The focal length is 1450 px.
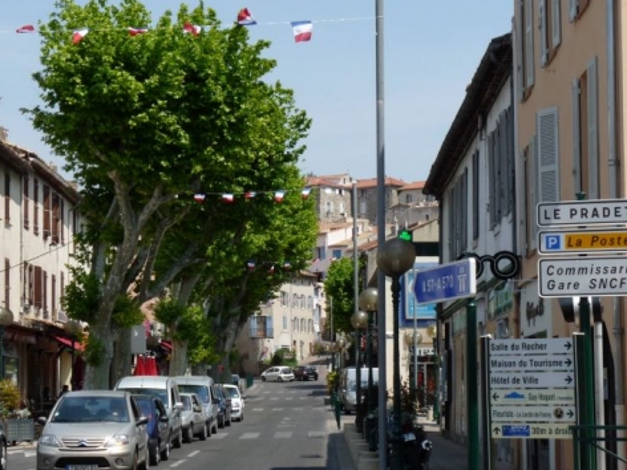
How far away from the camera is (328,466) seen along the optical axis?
2934 centimetres

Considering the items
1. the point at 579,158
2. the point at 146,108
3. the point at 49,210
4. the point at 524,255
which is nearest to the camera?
the point at 579,158

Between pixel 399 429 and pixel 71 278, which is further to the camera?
pixel 71 278

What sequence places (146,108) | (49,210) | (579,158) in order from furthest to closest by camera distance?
(49,210) → (146,108) → (579,158)

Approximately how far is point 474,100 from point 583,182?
1143 cm

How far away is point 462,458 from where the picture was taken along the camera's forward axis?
30.4 m

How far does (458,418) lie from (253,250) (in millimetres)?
19811

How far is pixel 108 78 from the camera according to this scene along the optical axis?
128 feet

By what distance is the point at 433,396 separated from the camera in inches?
1826

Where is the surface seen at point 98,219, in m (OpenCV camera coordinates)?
(-7.07, -0.51, 47.64)

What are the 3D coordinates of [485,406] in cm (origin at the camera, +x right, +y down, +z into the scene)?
(184, 185, 1567)

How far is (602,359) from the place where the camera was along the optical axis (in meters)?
17.7

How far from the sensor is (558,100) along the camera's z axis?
21.6m

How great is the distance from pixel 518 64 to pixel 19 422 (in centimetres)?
1982

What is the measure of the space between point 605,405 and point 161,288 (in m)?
30.3

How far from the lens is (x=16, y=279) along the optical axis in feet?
174

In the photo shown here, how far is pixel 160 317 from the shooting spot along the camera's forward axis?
63080mm

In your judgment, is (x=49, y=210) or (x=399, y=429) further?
(x=49, y=210)

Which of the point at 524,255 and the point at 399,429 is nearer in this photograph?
the point at 399,429

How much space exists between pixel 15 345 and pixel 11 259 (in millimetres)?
3485

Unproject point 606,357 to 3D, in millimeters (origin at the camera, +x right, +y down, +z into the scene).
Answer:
(3656, 1536, 18317)

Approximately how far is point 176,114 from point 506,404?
82.9 ft

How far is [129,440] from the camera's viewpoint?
25.1m
